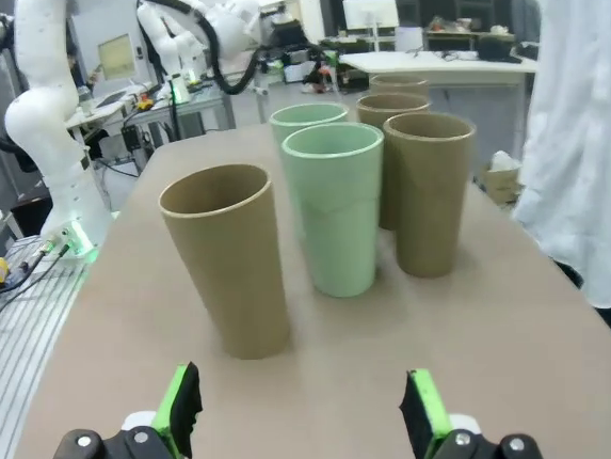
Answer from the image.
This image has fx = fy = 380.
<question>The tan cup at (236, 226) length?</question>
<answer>170 mm</answer>
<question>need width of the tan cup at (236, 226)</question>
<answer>70 mm</answer>
